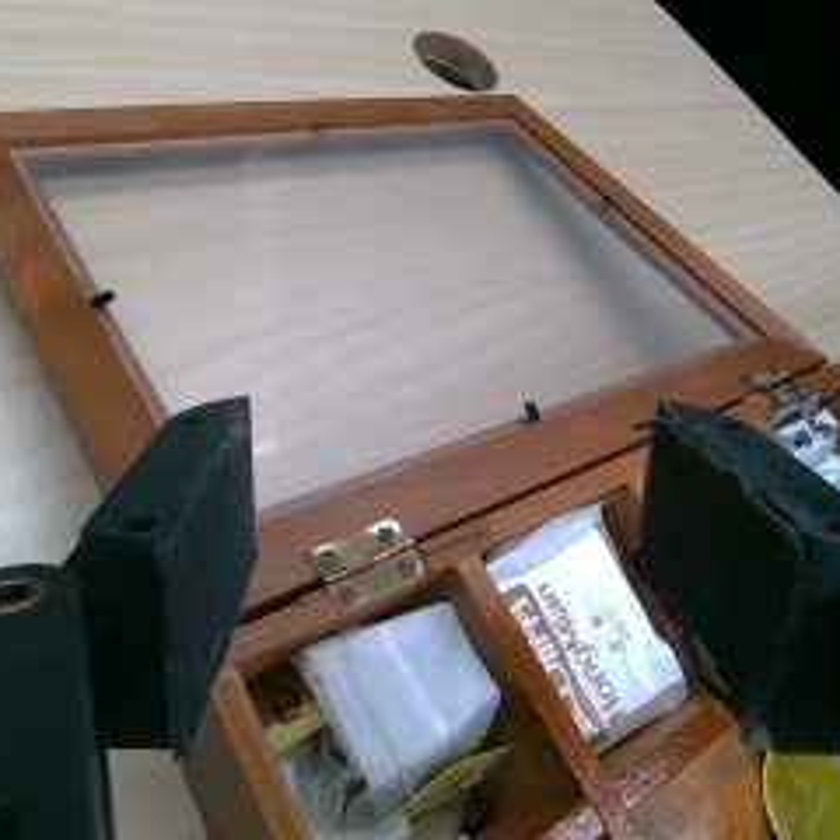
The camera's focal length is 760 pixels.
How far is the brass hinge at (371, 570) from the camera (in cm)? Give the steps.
Actual size ≈ 1.5 cm
Endpoints: (354, 533), (382, 594)
Size in pixels = sqrt((382 - 354)^2 + (594 - 533)^2) = 67 px
Distance from the camera = focal length * actual size / size in pixels = 760 * 1.5 / 67 = 17.0 cm
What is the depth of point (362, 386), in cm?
26.0
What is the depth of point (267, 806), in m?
0.14
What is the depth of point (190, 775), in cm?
17.2
